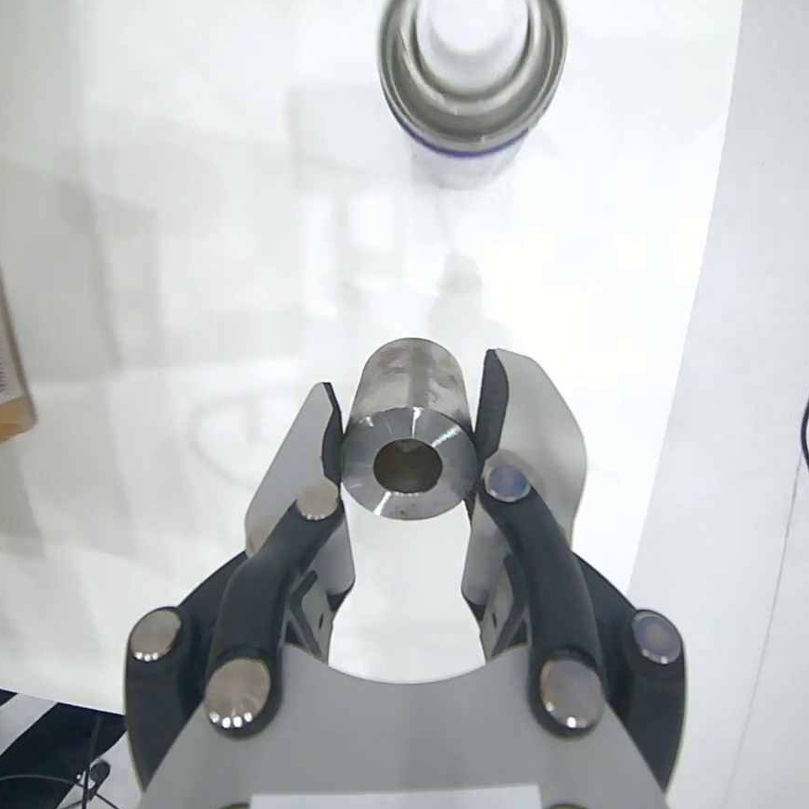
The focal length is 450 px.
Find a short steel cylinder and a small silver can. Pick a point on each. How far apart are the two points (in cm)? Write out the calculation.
Short steel cylinder: pixel (406, 462), depth ≈ 11.2 cm
Small silver can: pixel (472, 95), depth ≈ 9.9 cm
Gap across the image ≈ 8.7 cm
Depth gap = 11.2 - 9.9 = 1.3 cm
Total distance = sqrt(gap across the image^2 + depth gap^2) = sqrt(8.7^2 + 1.3^2) = 8.8 cm
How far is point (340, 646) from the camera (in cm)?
29.4
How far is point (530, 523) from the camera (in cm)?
7.8
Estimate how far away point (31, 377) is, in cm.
25.5
